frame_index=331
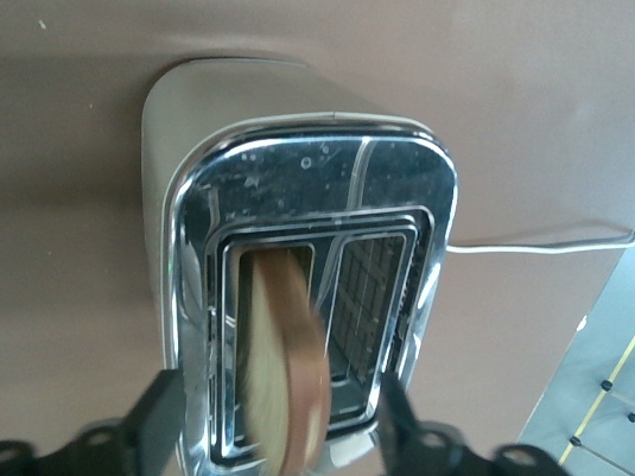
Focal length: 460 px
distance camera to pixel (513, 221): 55cm
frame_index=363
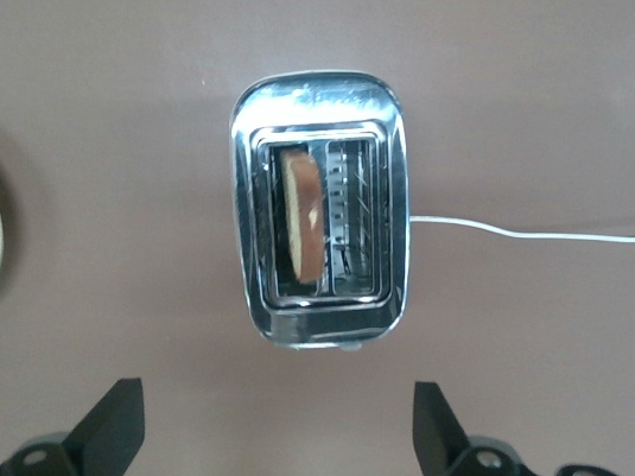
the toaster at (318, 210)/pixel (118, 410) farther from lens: The toaster at (318, 210)
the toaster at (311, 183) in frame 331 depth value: 21cm
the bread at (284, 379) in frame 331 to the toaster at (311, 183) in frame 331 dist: 9cm
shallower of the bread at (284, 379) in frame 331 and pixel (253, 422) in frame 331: The bread at (284, 379) in frame 331
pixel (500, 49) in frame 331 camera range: 43cm
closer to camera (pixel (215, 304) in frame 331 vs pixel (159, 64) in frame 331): Pixel (215, 304) in frame 331
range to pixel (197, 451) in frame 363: 67cm
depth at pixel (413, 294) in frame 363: 62cm
